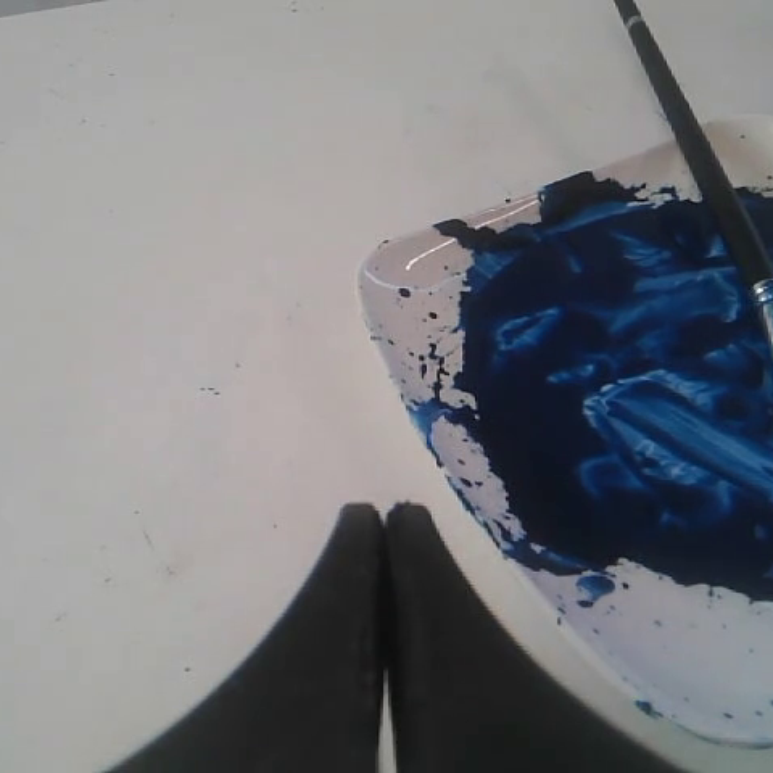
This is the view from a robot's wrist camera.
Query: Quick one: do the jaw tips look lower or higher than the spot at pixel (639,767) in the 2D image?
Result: higher
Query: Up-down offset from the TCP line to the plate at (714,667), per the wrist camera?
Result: down: 7.4 cm
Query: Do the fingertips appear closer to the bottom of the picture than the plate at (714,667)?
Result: no
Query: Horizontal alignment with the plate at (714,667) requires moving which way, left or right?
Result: right
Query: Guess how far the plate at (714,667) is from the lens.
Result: 20.2 cm
